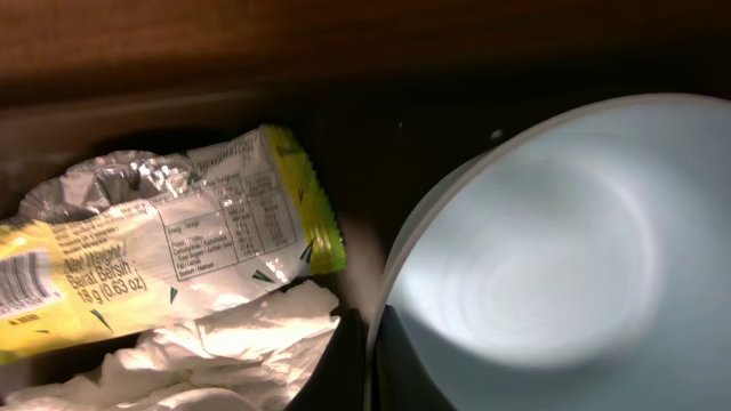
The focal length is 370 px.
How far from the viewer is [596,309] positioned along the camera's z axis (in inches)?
4.87

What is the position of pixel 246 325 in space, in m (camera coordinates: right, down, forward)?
(-0.035, 0.037, 0.111)

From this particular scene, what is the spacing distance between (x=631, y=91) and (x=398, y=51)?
0.076m

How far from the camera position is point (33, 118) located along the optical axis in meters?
0.116

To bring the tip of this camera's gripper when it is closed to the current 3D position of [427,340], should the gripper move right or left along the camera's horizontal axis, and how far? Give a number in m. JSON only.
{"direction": "right", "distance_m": 0.021}

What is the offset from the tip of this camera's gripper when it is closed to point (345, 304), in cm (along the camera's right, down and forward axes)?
(-0.6, 0.1, 3.8)

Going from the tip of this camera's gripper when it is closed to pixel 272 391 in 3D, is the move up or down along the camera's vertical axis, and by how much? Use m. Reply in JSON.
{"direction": "down", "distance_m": 0.023}

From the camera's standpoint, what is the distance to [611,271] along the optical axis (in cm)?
12.1

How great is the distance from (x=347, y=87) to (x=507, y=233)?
0.227 ft

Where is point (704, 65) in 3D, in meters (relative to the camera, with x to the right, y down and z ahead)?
(0.108, -0.044, 0.116)

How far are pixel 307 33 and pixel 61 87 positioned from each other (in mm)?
81

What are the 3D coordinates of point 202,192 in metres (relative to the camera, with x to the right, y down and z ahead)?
(-0.046, -0.003, 0.106)

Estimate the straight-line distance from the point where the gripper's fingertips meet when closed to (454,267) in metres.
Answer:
0.041

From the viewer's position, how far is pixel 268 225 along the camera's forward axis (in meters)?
0.109

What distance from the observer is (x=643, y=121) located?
98 mm

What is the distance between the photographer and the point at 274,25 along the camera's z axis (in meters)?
0.115

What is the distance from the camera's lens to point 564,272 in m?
0.122

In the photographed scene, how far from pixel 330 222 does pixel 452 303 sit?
48 millimetres

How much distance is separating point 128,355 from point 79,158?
6.5 cm

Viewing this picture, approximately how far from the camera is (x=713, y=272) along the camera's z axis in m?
0.112

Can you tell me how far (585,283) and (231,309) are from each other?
0.114m

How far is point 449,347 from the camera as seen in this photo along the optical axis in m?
0.123
